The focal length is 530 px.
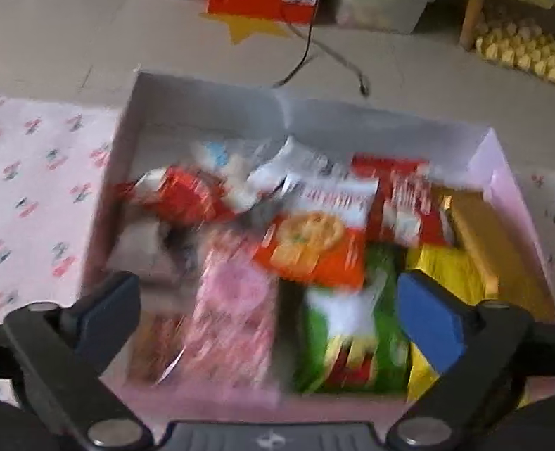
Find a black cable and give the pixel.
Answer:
(316,46)

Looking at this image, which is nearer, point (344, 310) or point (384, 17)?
point (344, 310)

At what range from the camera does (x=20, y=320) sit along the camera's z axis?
0.091 metres

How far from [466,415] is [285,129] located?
27.7 centimetres

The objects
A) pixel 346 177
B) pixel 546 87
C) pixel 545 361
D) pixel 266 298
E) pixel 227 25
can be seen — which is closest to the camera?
pixel 545 361

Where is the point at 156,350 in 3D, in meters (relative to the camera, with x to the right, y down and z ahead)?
(-0.052, 0.055, 0.219)

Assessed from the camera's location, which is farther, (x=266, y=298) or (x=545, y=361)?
(x=266, y=298)

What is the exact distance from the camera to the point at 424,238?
0.259 metres

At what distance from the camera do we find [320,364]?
8.45 inches

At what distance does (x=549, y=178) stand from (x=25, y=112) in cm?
39.8

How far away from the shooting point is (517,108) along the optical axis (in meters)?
0.998

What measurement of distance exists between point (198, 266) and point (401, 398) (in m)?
0.116

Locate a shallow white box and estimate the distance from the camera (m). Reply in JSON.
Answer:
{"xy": [203, 95], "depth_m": 0.305}

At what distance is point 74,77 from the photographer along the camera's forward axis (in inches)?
31.89

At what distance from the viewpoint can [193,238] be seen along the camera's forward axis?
267mm

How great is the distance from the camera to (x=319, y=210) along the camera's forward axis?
0.252 metres

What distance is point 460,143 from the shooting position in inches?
13.65

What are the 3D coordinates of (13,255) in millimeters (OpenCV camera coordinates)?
(-140, 19, 253)

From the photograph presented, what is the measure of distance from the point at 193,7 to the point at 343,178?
83.9 centimetres
